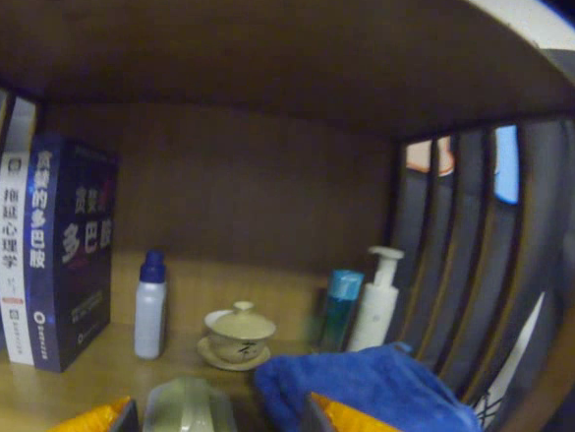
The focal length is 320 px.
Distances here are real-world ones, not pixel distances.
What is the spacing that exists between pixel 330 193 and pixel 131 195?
0.268 meters

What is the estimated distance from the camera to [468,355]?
0.826 ft

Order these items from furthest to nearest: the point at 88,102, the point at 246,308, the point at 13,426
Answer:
the point at 88,102 > the point at 246,308 > the point at 13,426

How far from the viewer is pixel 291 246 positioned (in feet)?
1.430

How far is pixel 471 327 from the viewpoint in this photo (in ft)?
0.867

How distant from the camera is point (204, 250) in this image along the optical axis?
1.343 feet

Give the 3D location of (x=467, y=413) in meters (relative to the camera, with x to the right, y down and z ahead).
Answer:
(0.171, 0.177, 0.197)

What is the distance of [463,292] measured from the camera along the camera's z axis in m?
0.290

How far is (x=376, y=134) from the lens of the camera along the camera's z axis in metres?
0.460

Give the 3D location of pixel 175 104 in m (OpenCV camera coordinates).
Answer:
(-0.142, -0.183, 0.403)

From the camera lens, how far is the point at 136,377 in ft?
0.845

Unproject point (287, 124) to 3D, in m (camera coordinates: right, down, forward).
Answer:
(0.005, -0.148, 0.438)

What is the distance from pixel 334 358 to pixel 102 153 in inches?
13.97

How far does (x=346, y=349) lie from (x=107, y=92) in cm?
49.5

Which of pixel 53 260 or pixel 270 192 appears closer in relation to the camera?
pixel 53 260

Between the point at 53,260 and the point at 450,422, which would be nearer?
the point at 450,422

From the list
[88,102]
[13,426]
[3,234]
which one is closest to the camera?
[13,426]

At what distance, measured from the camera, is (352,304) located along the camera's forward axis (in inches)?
14.56

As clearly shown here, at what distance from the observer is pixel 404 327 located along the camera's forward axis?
0.364 meters

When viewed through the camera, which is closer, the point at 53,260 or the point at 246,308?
the point at 53,260

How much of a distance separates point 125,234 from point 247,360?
24.3 cm

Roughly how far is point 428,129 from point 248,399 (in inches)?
16.68

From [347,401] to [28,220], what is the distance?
0.324 metres
